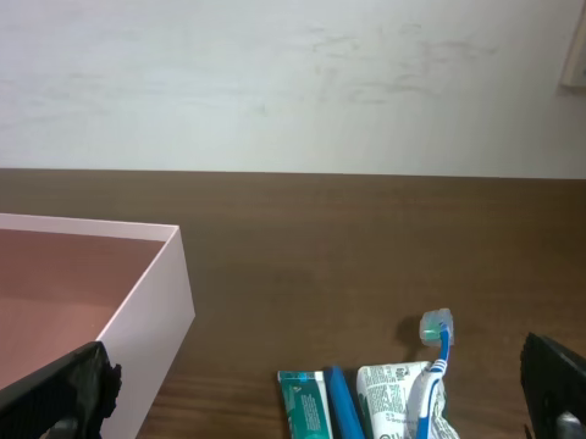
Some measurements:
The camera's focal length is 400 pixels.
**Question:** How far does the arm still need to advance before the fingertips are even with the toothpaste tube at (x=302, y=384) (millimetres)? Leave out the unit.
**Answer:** 131

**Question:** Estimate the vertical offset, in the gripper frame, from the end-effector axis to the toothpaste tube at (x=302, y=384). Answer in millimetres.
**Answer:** 149 down

